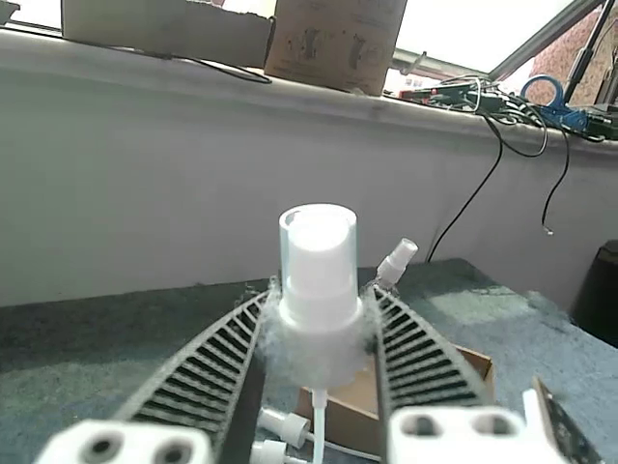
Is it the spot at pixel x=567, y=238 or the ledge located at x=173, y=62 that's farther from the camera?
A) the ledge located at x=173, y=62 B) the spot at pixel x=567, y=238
B) the spot at pixel x=567, y=238
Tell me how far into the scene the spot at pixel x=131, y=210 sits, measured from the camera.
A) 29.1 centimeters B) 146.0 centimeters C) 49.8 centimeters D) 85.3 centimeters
C) 49.8 centimeters
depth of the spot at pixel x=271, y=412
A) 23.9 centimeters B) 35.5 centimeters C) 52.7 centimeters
B) 35.5 centimeters
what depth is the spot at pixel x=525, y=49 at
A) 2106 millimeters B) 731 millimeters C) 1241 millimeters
C) 1241 millimeters
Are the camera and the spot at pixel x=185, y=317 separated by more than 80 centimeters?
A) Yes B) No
B) No
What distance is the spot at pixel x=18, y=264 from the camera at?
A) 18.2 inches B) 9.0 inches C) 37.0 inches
A) 18.2 inches
